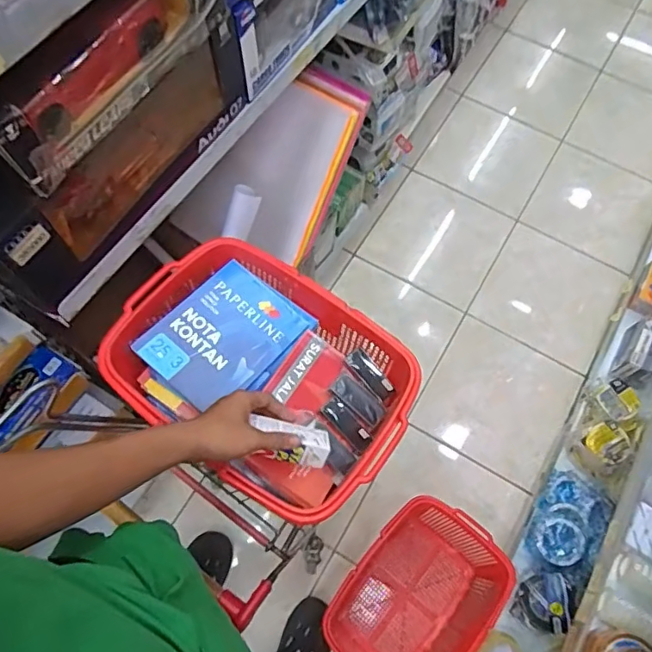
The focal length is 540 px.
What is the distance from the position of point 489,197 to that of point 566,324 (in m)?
0.498

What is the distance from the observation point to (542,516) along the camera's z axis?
48.34 inches

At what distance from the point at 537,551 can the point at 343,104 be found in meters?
1.080

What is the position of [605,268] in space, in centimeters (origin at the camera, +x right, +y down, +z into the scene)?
(85.8, -17.6, 165.9)

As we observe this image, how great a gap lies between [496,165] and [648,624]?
1.430 m

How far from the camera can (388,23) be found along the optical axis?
1.178 metres

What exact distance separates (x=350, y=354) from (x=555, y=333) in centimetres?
102.8

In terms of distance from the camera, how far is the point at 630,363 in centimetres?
134.9

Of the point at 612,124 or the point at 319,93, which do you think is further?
the point at 612,124

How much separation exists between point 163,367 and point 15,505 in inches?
13.11

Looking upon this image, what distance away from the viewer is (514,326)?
1638mm

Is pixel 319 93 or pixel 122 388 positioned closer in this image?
pixel 122 388

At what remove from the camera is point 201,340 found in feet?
2.587

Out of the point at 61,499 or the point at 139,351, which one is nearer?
the point at 61,499

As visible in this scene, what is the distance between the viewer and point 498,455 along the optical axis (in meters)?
1.481

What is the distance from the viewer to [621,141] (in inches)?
71.04

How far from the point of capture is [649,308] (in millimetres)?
1442

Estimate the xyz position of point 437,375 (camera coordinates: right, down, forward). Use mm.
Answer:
(321, 142, 1541)

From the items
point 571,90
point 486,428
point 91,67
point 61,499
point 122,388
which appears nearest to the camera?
point 61,499

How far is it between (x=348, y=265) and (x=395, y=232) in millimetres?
220

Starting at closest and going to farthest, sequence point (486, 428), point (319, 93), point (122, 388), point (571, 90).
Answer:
point (122, 388) < point (319, 93) < point (486, 428) < point (571, 90)

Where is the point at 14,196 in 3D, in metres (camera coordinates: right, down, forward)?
(-0.365, -0.151, 0.645)

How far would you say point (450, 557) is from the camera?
132.6 cm
